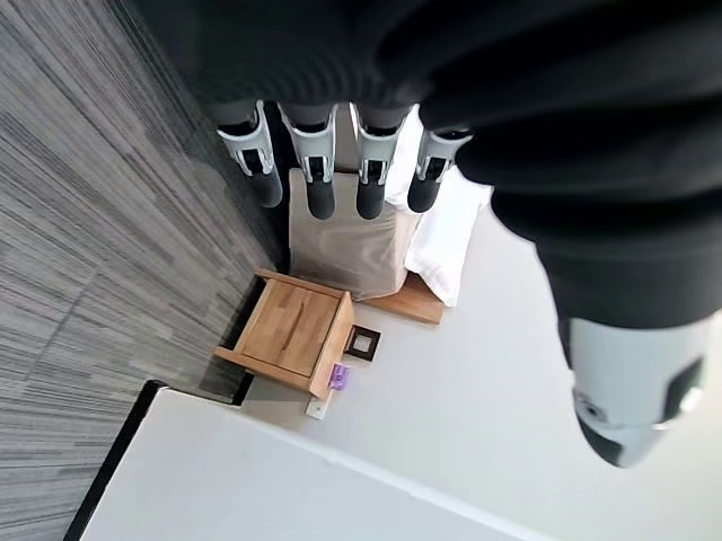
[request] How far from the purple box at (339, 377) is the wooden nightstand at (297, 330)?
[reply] 0.284 m
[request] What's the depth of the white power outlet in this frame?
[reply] 1.481 m
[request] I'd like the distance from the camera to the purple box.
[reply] 1.454 m
